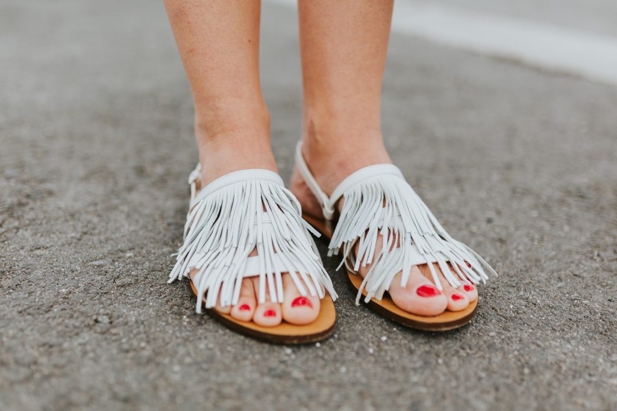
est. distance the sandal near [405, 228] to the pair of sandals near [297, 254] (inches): 3.4
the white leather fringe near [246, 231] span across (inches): 4.2
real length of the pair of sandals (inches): 9.1
